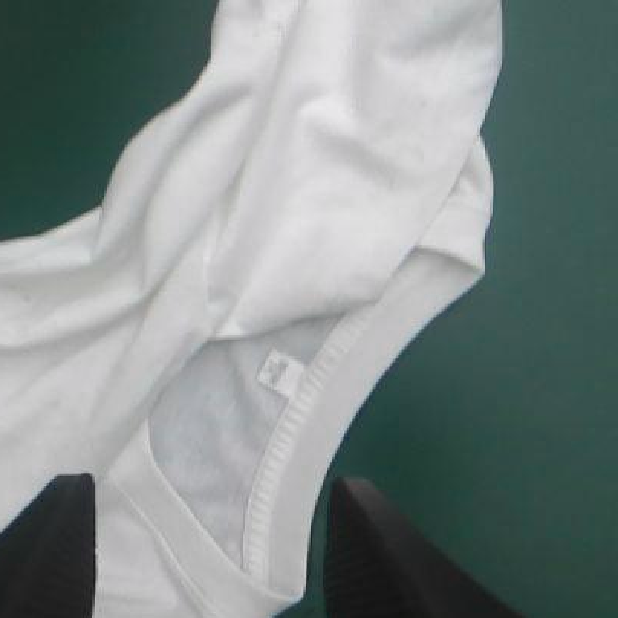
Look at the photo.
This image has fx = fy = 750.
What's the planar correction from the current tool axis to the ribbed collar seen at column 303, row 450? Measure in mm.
39 mm to the right, 78 mm down
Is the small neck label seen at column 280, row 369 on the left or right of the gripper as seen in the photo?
right
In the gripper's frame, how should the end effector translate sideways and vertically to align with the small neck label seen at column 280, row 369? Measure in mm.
31 mm to the right, 50 mm down
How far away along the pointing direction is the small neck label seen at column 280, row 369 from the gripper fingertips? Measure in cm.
around 18.0 cm
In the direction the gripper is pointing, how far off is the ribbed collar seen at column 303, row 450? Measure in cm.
around 16.4 cm
